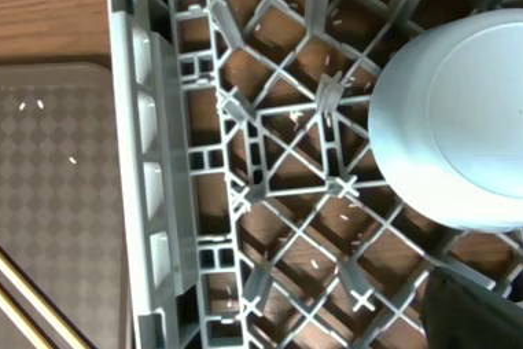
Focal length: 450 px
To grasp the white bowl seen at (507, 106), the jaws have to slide right.
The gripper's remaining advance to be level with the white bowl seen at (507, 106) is 11.7 cm.
